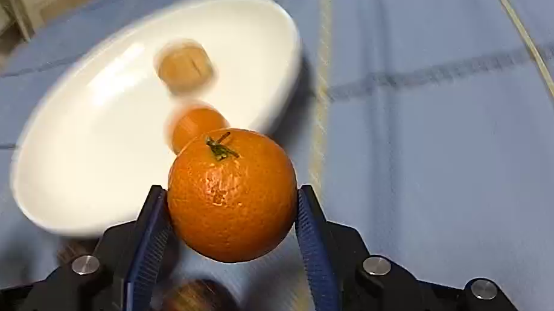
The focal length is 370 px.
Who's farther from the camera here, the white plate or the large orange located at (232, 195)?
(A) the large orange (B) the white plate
B
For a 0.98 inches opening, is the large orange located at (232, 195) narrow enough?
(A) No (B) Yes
A
